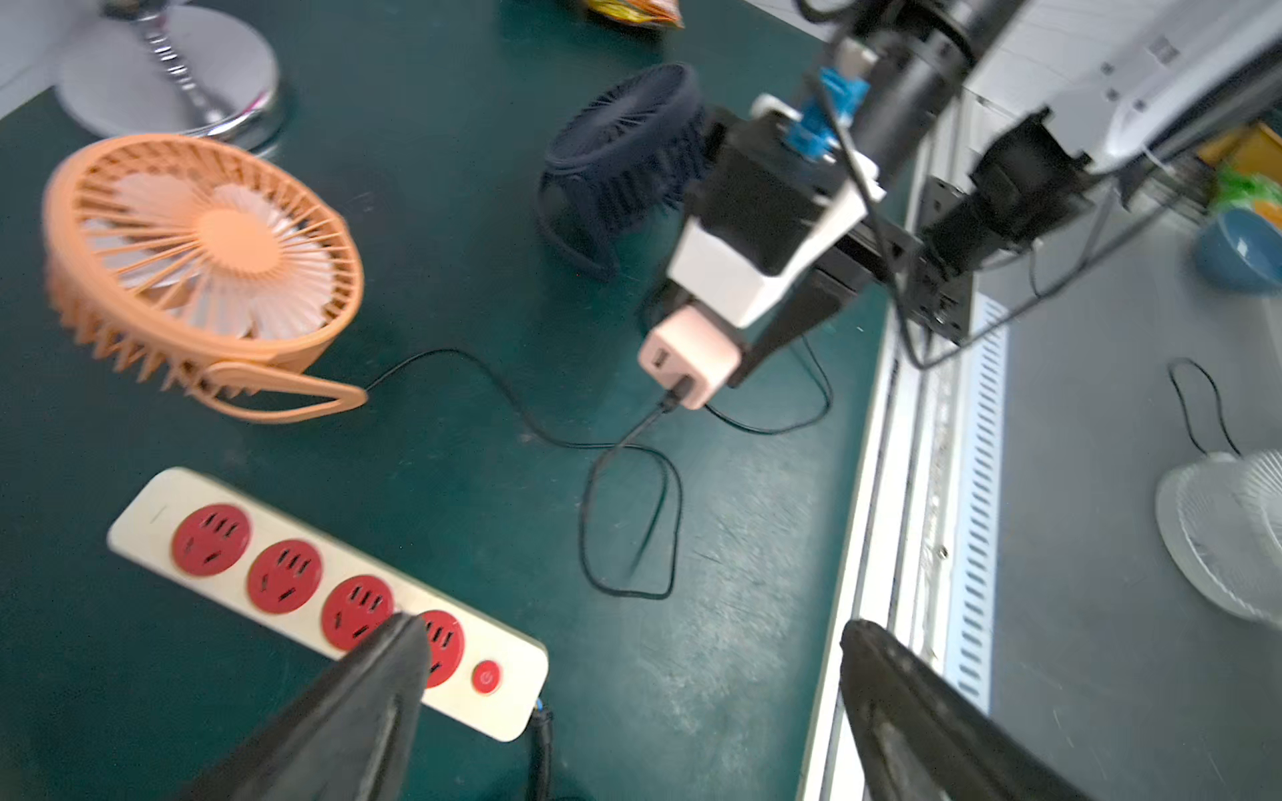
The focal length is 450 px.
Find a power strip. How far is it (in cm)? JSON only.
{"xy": [238, 552], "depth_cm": 24.4}
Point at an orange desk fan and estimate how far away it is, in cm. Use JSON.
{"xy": [202, 268], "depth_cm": 22.3}
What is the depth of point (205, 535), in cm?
24.3
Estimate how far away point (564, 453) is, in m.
0.33
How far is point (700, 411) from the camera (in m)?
0.37
